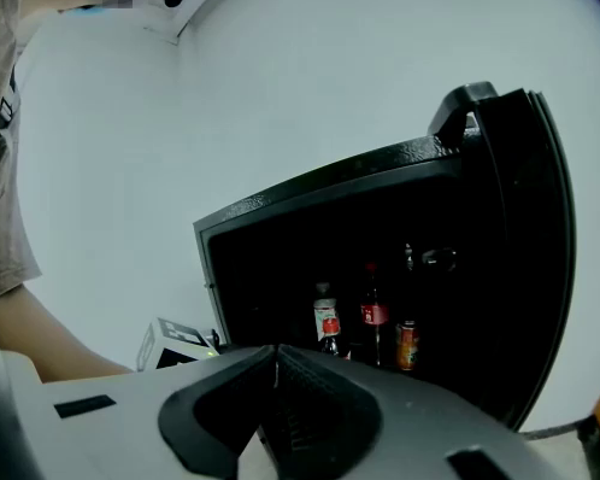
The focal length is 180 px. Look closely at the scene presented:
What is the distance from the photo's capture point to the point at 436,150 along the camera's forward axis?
4.18 inches

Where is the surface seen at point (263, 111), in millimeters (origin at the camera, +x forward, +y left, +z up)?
(646, 137, 522)

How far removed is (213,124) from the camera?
768mm

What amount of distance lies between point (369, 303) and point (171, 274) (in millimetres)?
832

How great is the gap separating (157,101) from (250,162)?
760 mm

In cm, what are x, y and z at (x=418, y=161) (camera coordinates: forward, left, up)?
(11.4, -8.4, 5.6)

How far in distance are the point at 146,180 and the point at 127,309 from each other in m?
0.604

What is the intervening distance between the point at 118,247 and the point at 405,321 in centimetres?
101.9

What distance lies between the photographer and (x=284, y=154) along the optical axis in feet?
2.075

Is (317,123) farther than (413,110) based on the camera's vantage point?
Yes

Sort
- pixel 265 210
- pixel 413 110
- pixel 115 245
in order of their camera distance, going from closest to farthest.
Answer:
pixel 265 210 → pixel 413 110 → pixel 115 245

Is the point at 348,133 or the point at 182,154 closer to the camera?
the point at 348,133

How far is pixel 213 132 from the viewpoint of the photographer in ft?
2.537

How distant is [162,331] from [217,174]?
82.2 cm

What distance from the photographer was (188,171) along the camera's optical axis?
851 millimetres

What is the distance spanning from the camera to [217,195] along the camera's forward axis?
81.1 centimetres

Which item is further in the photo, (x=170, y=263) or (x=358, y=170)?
(x=170, y=263)

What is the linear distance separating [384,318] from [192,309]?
2.773ft

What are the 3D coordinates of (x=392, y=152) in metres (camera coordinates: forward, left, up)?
(0.121, -0.068, 0.063)

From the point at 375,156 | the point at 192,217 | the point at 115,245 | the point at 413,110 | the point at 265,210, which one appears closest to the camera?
the point at 375,156

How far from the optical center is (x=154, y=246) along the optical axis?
0.683 m

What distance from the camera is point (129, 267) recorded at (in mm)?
579

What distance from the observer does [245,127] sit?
692 mm
